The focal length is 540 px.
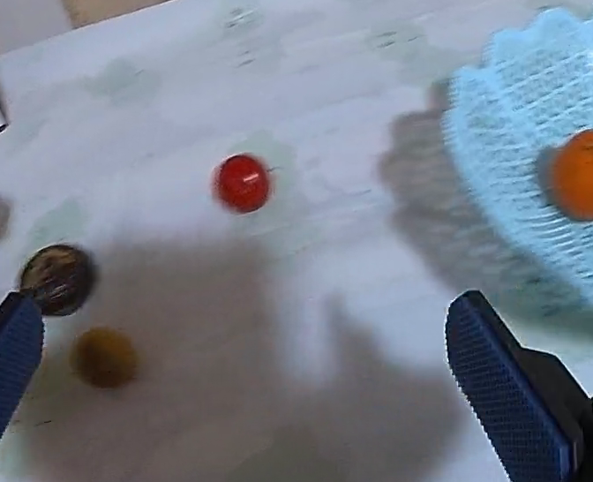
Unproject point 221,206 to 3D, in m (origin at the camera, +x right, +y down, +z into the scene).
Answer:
(-0.039, -0.018, 0.280)

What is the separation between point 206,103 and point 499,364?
0.998ft

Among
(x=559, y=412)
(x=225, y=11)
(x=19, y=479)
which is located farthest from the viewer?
(x=225, y=11)

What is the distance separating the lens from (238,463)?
0.181 metres

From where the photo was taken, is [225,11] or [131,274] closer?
[131,274]

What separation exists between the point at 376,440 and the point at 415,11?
33.4cm

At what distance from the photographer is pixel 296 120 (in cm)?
32.2

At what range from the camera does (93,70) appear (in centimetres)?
43.8

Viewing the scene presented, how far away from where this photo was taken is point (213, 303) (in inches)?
9.26

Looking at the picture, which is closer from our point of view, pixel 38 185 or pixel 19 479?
pixel 19 479

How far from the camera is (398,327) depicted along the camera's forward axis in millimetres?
209

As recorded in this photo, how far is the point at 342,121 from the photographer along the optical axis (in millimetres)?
312

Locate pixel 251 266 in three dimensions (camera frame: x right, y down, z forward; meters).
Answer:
(-0.020, 0.012, 0.247)

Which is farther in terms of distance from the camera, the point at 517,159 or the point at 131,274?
the point at 131,274

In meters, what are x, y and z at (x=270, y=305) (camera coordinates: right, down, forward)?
(-0.011, 0.027, 0.229)

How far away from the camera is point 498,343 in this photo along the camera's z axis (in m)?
0.094

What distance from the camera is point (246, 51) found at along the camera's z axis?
0.397m

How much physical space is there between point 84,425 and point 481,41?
1.098 ft

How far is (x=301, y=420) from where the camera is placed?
0.620 feet

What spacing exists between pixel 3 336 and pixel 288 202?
19.3cm

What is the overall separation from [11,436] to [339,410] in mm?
137

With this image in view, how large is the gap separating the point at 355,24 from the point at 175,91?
0.150 metres

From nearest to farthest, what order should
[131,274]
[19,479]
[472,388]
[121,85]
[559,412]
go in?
[559,412] < [472,388] < [19,479] < [131,274] < [121,85]
